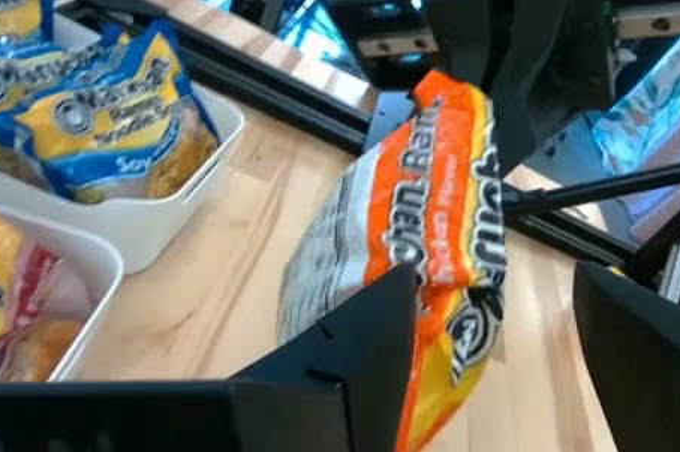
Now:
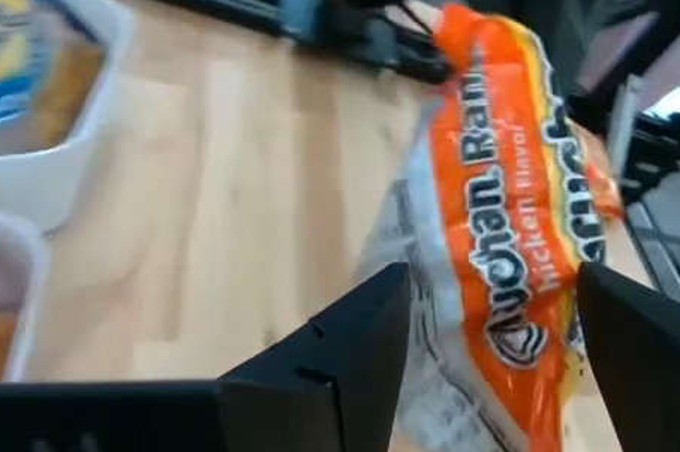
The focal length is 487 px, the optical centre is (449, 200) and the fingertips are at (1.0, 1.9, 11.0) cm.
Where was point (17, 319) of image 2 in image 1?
[80, 331]
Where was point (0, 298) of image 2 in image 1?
[82, 305]
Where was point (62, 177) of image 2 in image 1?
[154, 227]
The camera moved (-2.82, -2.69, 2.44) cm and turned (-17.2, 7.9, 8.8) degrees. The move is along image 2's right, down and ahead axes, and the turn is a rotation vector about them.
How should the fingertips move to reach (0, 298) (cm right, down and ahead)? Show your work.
In image 1: (82, 305)
Lens distortion: small
With the camera's turn undone = (82, 305) rotated by (17.2, -7.9, -8.8) degrees = (-7, 226)
Disparity in y = 226 − 298 = -72 px
Pixels from centre = 226 − 200 = 26 px
Depth = (focal length × move down − pixels from centre × move ahead) / disparity = (487 × (-2.69) − 26 × 2.44) / (-72) = (-1310.03 − 63.44) / (-72) = -1373.47 / (-72) = 19.1 cm
Right of the camera ≈ -17.9 cm
Down from the camera ≈ 3.9 cm
From the fingertips = (right, down, depth) − fingertips = (-17.9, 3.9, 19.1) − (1.0, 1.9, 11.0) = (-18.9, 2.0, 8.1) cm
Between the fingers? no
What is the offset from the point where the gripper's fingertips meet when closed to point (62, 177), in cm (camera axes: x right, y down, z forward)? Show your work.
In image 1: (154, 227)
Lens distortion: small
With the camera's turn undone = (154, 227) rotated by (17.2, -7.9, -8.8) degrees = (44, 131)
Disparity in y = 131 − 177 = -46 px
Pixels from centre = 131 − 200 = -69 px
Depth = (focal length × move down − pixels from centre × move ahead) / disparity = (487 × (-2.69) − (-69) × 2.44) / (-46) = (-1310.03 − (-168.36)) / (-46) = -1141.67 / (-46) = 24.8 cm
Right of the camera ≈ -20.0 cm
Down from the camera ≈ -1.2 cm
From the fingertips = (right, down, depth) − fingertips = (-20.0, -1.2, 24.8) − (1.0, 1.9, 11.0) = (-21.0, -3.1, 13.8) cm
Between the fingers? no
